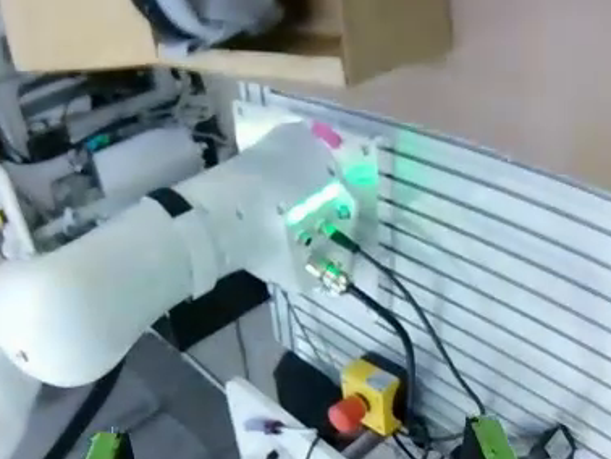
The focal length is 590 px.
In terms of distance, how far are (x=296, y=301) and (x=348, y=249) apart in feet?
0.697

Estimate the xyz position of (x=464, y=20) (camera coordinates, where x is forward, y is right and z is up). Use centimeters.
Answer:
(30.6, 8.9, 11.7)

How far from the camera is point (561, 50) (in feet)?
0.889

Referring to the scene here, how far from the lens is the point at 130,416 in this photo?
12.083ft

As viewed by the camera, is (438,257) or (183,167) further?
(183,167)

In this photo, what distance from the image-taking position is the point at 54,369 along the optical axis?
447 millimetres

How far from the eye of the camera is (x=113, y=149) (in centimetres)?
211.1

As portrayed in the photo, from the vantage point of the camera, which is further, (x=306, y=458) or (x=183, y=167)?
(x=183, y=167)

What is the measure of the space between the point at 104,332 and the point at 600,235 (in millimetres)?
423

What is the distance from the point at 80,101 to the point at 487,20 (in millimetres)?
2024

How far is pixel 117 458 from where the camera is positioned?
4.85 inches

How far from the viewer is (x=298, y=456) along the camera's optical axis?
0.805 metres

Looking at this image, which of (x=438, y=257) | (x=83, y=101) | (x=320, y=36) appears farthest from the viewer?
(x=83, y=101)

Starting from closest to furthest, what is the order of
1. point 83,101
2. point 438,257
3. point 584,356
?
point 584,356 → point 438,257 → point 83,101

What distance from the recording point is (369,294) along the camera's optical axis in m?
0.690

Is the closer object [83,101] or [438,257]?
[438,257]

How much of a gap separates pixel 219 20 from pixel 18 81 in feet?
5.794

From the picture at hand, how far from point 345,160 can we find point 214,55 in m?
0.303

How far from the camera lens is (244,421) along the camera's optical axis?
900 mm

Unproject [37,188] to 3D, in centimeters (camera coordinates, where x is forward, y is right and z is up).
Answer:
(201.1, -97.5, 16.8)

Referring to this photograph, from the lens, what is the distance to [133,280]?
508 millimetres

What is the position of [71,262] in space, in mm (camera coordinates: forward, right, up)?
(482, -201, -26)

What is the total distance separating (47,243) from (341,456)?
1.684 m
